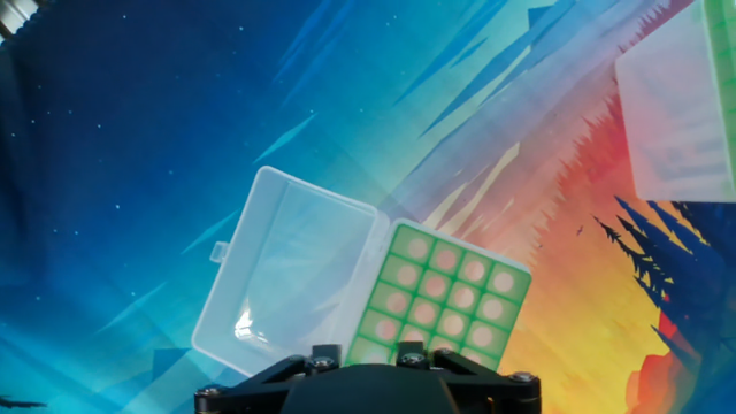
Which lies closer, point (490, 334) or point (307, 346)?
point (490, 334)

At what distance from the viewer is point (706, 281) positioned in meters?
0.438

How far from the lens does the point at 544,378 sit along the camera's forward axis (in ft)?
1.436

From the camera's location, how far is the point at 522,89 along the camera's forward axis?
435mm

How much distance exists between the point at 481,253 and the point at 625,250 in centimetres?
19.9

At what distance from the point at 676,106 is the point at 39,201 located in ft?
1.624

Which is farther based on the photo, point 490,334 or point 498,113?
point 498,113

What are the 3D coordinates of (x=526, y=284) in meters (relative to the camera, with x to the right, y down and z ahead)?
(0.089, 0.041, 0.302)

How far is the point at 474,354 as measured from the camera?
0.994 ft

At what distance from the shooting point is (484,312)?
30.2 cm

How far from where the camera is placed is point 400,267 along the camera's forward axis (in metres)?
0.301

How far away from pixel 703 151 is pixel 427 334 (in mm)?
216

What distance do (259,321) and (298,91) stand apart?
0.195 meters

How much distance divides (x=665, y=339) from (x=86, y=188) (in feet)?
1.641

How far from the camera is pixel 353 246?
0.434m

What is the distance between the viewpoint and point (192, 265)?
0.434 metres

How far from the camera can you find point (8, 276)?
1.385ft

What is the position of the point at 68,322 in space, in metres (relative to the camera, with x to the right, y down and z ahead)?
(-0.251, 0.089, 0.430)

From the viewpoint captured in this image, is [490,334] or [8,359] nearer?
[490,334]

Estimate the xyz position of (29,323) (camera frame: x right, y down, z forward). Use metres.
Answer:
(-0.283, 0.090, 0.428)

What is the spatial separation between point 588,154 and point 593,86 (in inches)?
2.23
